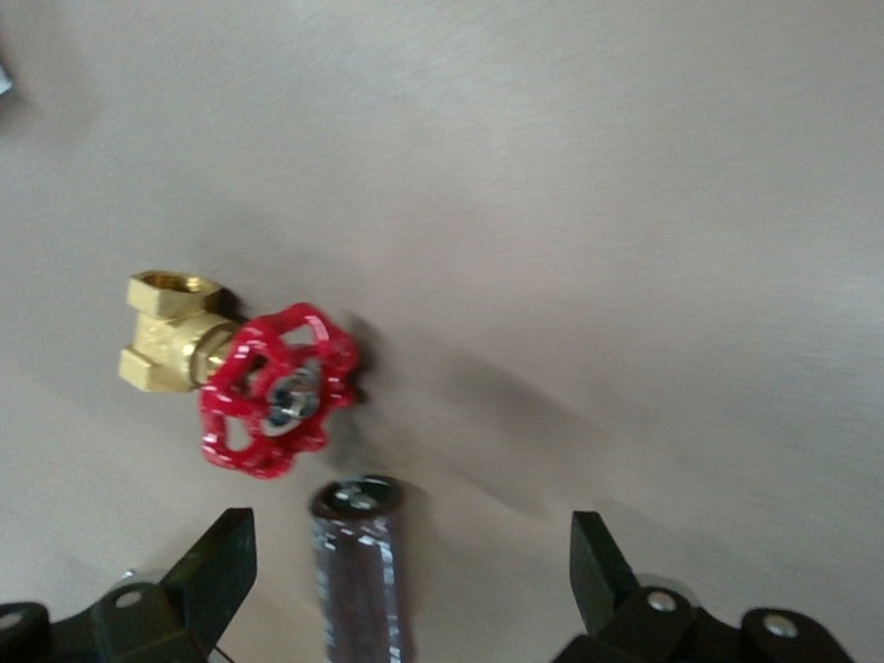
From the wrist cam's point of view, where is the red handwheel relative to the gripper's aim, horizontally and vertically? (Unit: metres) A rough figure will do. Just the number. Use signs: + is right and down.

-0.03, -0.05

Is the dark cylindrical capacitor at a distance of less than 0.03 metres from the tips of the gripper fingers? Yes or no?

Yes.

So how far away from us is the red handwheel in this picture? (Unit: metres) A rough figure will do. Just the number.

0.14

